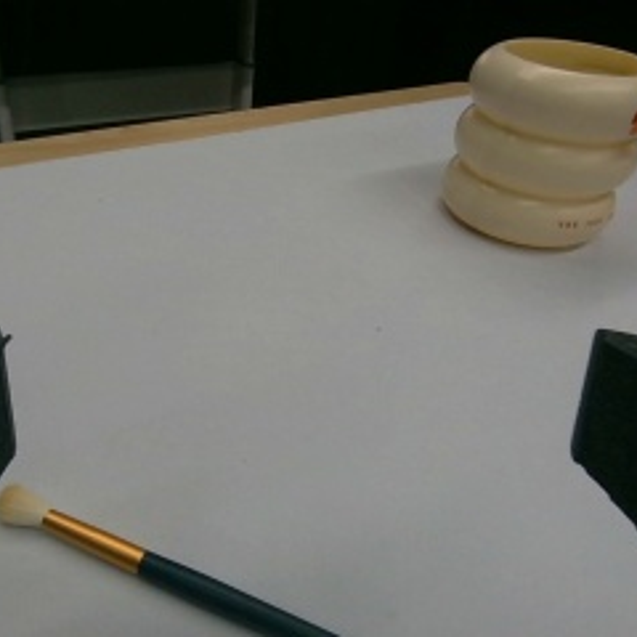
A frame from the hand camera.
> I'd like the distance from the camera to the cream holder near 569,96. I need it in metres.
The camera sees the cream holder near 569,96 at a depth of 0.291m.
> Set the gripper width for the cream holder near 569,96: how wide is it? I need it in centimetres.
The cream holder near 569,96 has a width of 9.6cm.
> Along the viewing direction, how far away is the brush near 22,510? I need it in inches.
The distance between the lens and the brush near 22,510 is 7.3in.
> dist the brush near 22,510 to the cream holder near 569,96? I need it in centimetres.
The brush near 22,510 and the cream holder near 569,96 sit about 31.4cm from each other.
